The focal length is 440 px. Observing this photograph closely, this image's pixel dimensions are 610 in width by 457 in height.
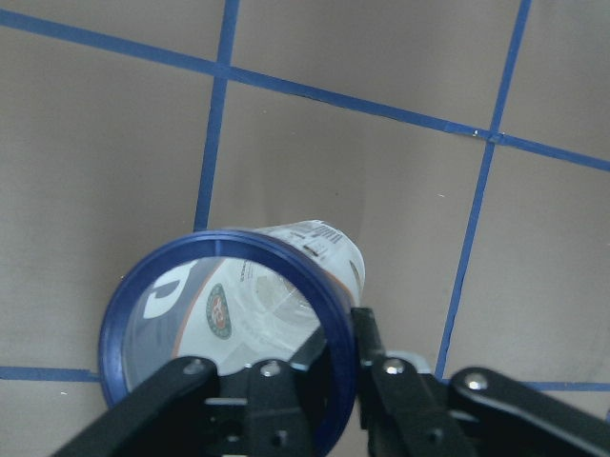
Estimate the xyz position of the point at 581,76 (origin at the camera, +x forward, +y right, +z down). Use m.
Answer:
(0.432, 0.269, -0.151)

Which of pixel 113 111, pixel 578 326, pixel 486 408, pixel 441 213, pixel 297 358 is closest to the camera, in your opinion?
pixel 486 408

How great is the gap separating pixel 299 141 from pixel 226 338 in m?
0.205

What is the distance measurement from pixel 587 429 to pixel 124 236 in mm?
306

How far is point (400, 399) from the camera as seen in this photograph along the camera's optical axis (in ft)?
0.313

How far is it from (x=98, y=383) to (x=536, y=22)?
490 millimetres

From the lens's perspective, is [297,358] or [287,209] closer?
[297,358]

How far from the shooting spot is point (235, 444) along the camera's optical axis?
0.109 m

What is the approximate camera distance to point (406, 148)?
383mm

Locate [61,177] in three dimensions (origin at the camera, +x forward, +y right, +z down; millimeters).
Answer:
(308, -172, -37)

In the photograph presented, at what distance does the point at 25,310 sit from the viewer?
12.35 inches

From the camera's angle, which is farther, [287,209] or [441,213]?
[441,213]

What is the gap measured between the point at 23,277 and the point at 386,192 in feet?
0.937

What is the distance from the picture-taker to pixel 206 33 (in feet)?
1.064

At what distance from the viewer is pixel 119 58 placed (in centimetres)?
31.0

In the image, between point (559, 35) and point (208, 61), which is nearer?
point (208, 61)

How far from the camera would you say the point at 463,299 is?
41.7 cm

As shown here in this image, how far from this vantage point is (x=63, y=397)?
0.329m

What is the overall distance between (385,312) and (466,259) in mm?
94

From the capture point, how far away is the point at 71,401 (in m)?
0.331

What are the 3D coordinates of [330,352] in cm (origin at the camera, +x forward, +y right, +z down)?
(13.6, 0.7, 3.8)

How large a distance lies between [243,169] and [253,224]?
0.043m

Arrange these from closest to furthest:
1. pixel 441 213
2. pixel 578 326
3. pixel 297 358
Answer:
pixel 297 358
pixel 441 213
pixel 578 326
